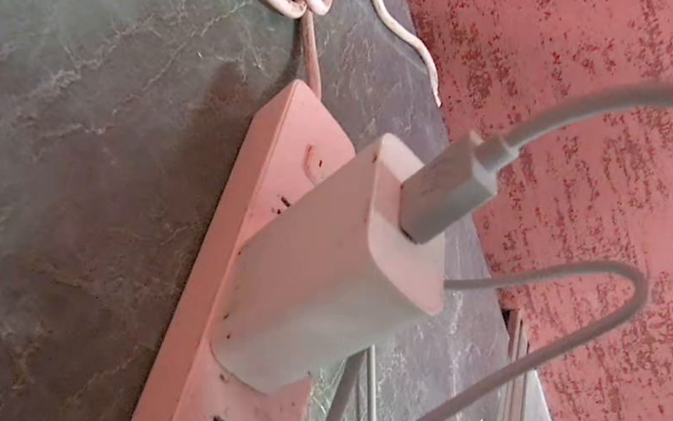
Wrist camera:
**Give me the depth of the point at (437, 203). Roughly is fine.**
Roughly 13 centimetres.

**Depth to the point at (134, 403), please. Roughly is fine.**
Roughly 16 centimetres.

**How far does the point at (67, 269) sit from the point at (134, 403)? Roughly is fine.**
Roughly 4 centimetres.

**Compared to the point at (67, 269), how much farther from the lens is the point at (486, 105)? Roughly is fine.**
Roughly 50 centimetres.

**Tell me the distance from the viewpoint to the point at (571, 290). Roughly is fine.**
Roughly 69 centimetres.

